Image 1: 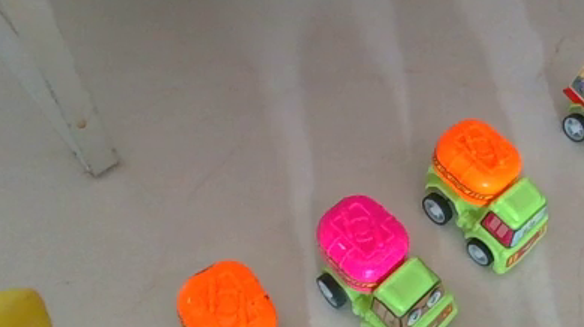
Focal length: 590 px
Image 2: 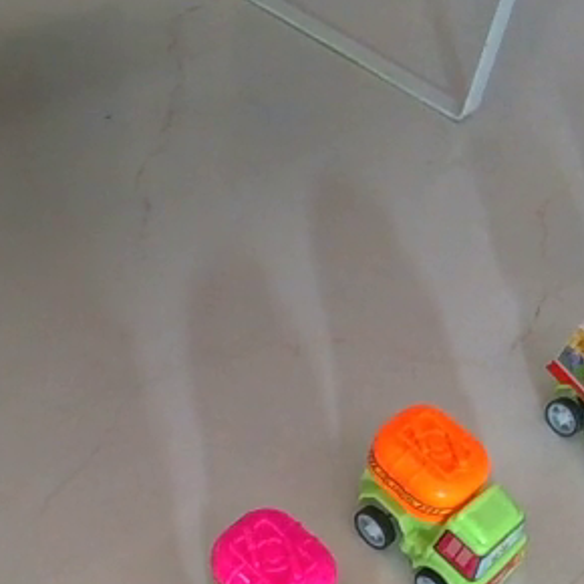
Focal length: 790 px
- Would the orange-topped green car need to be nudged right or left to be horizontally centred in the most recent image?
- left
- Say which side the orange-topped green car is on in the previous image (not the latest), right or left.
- right
